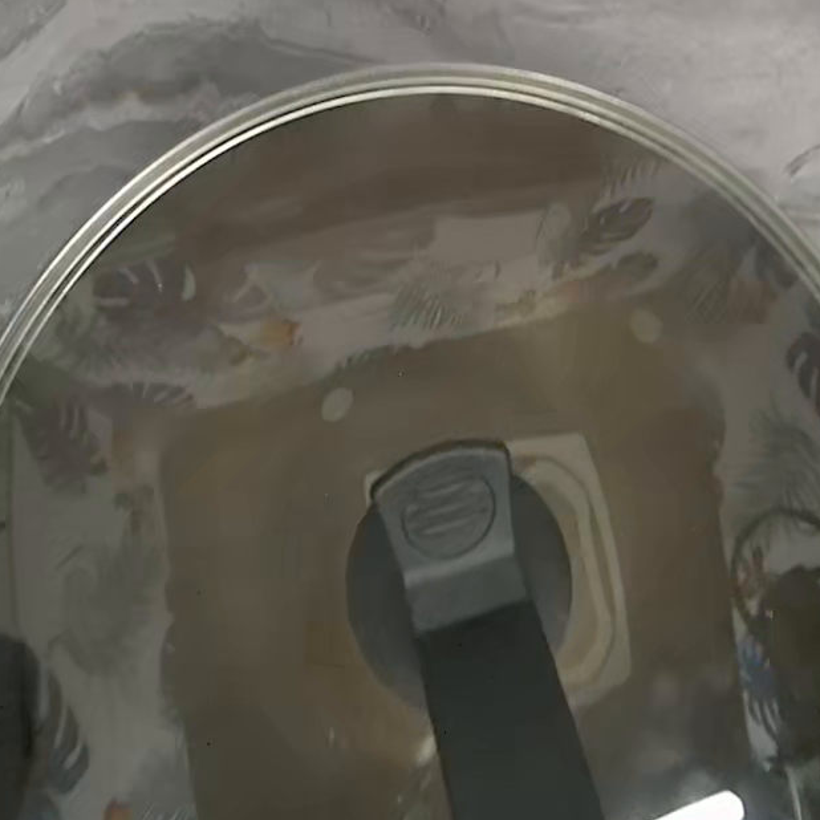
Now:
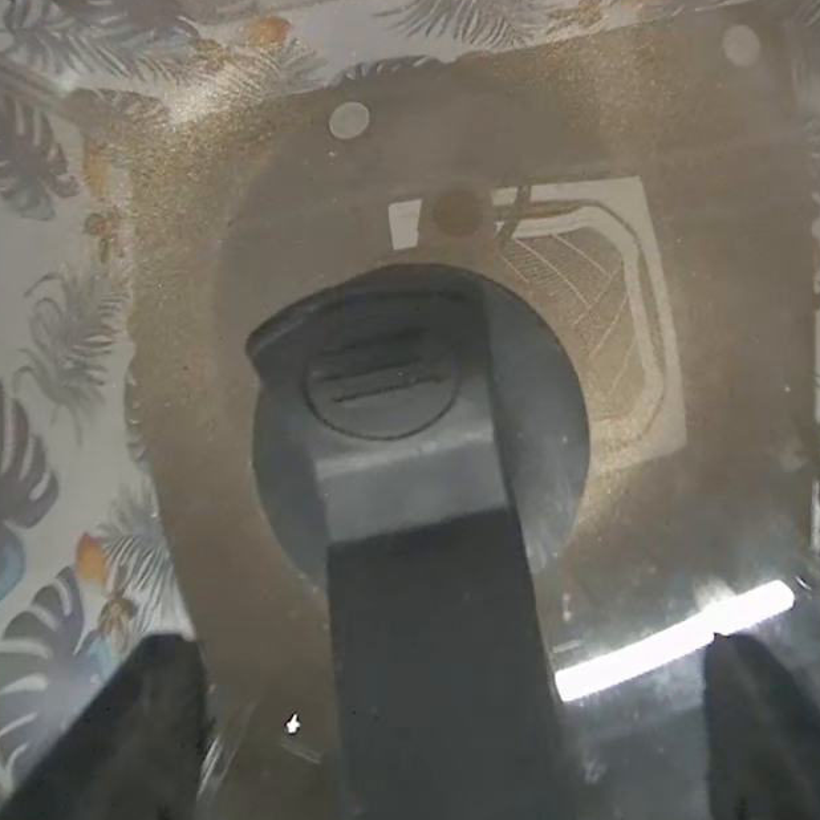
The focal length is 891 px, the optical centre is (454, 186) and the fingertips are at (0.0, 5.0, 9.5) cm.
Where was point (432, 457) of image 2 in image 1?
[481, 565]
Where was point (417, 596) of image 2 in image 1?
[485, 663]
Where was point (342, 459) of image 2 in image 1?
[423, 570]
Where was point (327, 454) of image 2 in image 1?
[412, 567]
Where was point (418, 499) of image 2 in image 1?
[474, 597]
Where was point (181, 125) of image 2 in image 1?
[202, 411]
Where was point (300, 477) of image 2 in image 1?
[398, 588]
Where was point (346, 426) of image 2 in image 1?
[426, 547]
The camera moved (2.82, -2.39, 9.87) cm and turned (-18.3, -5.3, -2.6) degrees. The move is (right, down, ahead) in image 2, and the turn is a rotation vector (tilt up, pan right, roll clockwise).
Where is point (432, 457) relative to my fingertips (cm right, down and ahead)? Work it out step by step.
Match in image 1: (481, 565)
Lens distortion: small, but non-square pixels can throw off triangulation
Depth by eye ≈ 13.8 cm
Right of the camera ≈ -0.4 cm
Down from the camera ≈ 3.9 cm
From the fingertips = (right, down, depth) - fingertips = (-0.4, 3.9, 13.8) - (0.0, 5.0, 9.5) = (-0.4, -1.1, 4.3) cm
Between the fingers? no
